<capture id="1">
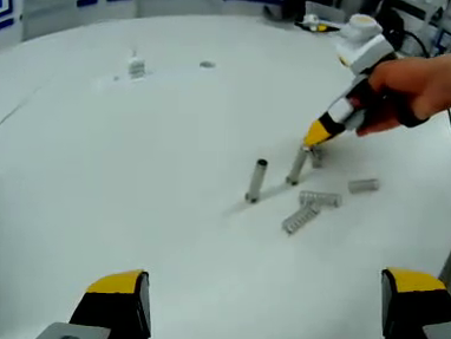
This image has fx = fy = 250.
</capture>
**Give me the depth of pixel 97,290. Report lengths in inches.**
about 3.4 inches

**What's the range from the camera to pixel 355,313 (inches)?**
about 7.5 inches

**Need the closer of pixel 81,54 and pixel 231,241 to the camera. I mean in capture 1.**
pixel 231,241

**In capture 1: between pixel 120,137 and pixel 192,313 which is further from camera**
pixel 120,137

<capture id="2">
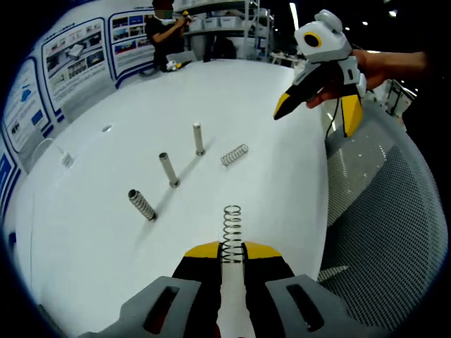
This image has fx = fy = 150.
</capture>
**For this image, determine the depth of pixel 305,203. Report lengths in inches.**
about 7.7 inches

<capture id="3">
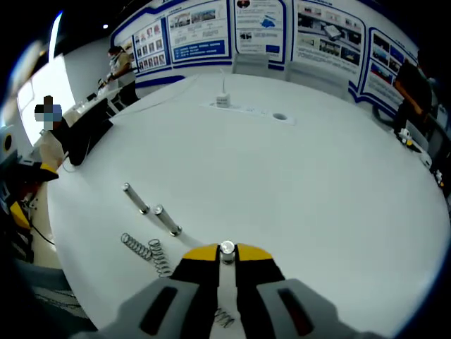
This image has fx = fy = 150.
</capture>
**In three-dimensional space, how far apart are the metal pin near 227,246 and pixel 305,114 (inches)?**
about 17.4 inches

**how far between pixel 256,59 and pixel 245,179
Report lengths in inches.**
about 72.5 inches

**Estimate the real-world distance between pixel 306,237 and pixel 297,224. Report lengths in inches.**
about 0.9 inches

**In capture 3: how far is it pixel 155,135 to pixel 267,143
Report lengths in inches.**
about 10.4 inches

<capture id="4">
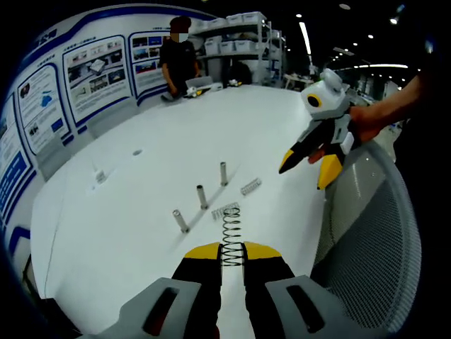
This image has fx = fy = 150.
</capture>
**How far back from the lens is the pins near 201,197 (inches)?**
about 10.5 inches

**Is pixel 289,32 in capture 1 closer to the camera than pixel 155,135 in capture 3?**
no

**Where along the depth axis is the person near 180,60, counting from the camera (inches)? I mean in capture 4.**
about 47.6 inches

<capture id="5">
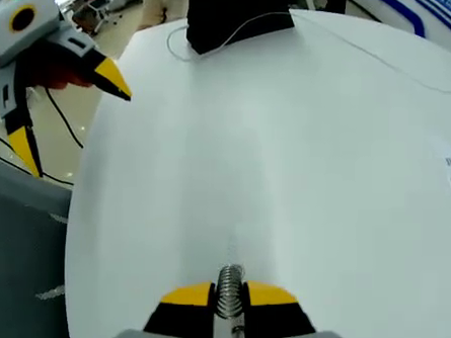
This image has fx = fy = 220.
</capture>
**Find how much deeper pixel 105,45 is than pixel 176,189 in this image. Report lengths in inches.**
about 76.4 inches

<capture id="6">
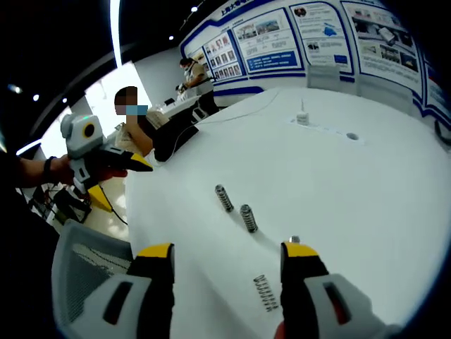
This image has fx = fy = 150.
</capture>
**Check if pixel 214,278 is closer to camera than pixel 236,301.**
no

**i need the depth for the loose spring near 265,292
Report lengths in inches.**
about 5.3 inches

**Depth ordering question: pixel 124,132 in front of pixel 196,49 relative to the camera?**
yes

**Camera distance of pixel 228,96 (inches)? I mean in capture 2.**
about 17.6 inches

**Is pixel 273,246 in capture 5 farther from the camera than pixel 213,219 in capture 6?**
no

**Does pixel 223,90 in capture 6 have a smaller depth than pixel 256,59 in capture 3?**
no

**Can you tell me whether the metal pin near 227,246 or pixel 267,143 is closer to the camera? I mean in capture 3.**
the metal pin near 227,246

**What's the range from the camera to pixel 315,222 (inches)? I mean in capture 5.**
about 7.8 inches

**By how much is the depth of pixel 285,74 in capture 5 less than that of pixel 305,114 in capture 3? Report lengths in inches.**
3.4 inches

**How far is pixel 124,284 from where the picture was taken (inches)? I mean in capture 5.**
about 7.5 inches

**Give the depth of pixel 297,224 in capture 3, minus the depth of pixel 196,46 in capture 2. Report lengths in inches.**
-81.2 inches

